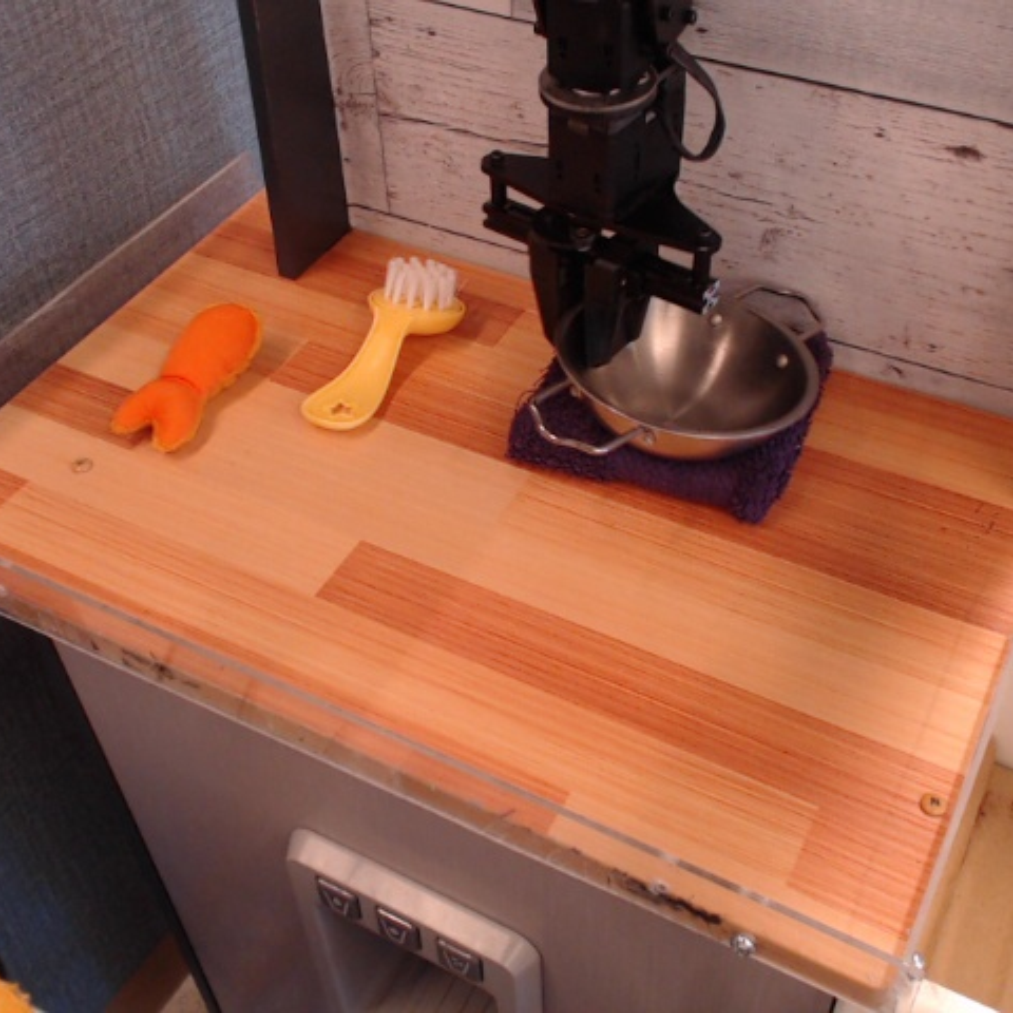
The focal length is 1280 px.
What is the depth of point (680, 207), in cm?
45.7
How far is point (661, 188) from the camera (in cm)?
46.6
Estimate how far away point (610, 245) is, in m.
0.47
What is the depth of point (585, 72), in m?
0.42
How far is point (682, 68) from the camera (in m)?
0.45
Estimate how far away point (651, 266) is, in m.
0.46
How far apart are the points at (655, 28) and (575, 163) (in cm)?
5.6
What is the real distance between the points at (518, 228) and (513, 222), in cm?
0.3
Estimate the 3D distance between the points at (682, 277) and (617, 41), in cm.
8.8
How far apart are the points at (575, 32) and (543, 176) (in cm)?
7.0
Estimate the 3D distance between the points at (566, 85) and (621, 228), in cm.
5.3
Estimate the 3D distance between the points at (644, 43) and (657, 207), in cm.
6.0
